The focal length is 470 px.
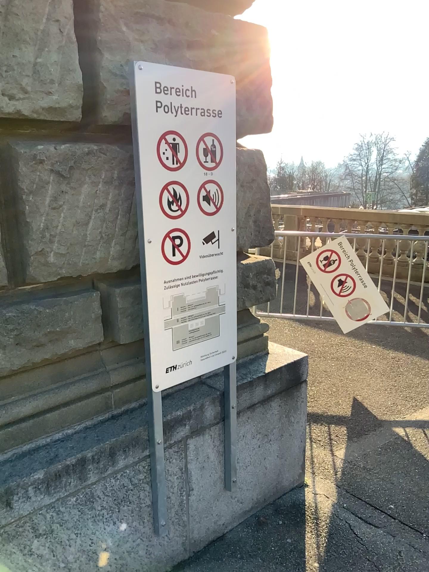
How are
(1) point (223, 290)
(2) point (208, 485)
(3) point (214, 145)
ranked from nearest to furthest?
(3) point (214, 145) → (1) point (223, 290) → (2) point (208, 485)

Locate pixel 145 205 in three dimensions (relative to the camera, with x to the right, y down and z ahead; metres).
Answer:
(-0.22, -0.24, 1.53)

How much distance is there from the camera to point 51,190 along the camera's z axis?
153 centimetres

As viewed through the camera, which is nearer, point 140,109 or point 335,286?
point 140,109

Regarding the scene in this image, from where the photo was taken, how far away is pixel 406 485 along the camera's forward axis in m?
2.54

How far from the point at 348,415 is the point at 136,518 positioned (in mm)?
1920

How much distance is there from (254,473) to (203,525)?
338 mm

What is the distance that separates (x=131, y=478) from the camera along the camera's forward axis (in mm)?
1796

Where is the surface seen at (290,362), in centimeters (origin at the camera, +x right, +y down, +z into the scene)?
(38, 40, 233)

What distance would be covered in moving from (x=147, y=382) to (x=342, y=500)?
52.9 inches

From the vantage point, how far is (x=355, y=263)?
171 inches

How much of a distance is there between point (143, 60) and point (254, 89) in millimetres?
562

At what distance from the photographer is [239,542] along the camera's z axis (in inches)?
82.6

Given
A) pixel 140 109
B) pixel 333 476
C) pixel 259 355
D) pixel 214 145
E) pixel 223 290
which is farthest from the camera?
pixel 333 476

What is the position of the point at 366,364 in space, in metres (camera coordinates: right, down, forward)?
(1.39, 0.77, 4.30)

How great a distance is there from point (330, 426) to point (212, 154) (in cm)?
216

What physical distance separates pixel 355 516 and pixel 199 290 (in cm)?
142

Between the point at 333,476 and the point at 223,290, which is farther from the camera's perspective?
the point at 333,476

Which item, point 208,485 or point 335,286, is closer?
point 208,485

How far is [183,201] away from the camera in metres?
1.65

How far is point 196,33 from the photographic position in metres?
1.78

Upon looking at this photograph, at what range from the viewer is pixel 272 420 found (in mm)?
2244

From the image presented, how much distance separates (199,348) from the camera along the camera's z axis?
5.97ft
